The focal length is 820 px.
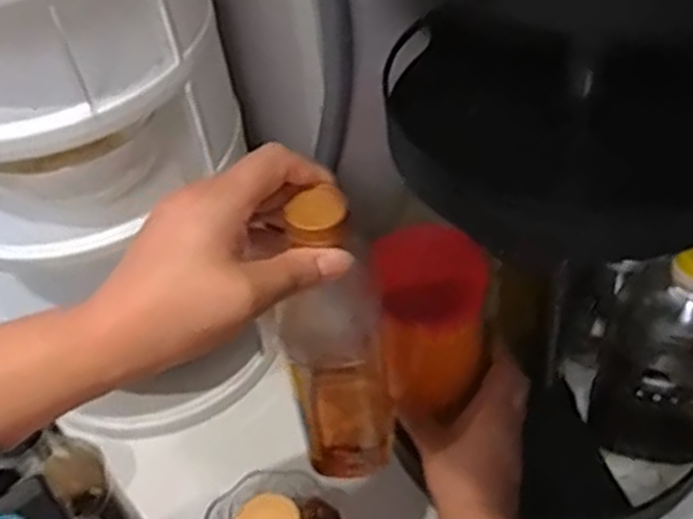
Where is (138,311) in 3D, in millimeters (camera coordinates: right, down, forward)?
(-93, 23, 394)

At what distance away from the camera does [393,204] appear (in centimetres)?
64.4

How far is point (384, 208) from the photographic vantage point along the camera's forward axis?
2.116ft

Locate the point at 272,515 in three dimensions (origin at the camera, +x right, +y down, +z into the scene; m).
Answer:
(-0.033, 0.122, 0.404)

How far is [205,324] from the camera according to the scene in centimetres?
39.2

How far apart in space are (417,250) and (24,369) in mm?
287

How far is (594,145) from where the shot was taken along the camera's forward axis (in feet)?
1.554

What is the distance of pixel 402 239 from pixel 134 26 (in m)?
0.229

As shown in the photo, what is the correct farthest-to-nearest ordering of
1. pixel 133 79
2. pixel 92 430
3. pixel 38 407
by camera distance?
pixel 92 430
pixel 133 79
pixel 38 407

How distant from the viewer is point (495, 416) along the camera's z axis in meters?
0.589

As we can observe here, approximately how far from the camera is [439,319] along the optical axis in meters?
0.563

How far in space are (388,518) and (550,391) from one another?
177mm

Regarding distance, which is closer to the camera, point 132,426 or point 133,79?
point 133,79

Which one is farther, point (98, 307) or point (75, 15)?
point (75, 15)

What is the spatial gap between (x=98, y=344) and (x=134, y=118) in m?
0.187

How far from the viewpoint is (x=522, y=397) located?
0.607m

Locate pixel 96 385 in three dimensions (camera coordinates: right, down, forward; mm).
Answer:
(-110, 56, 390)

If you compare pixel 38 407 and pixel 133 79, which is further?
pixel 133 79

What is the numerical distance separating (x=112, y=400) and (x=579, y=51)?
498 mm

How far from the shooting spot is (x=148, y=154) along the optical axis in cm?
57.5

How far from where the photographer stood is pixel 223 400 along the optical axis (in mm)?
758

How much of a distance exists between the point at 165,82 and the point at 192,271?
187mm

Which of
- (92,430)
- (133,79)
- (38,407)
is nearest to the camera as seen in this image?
(38,407)
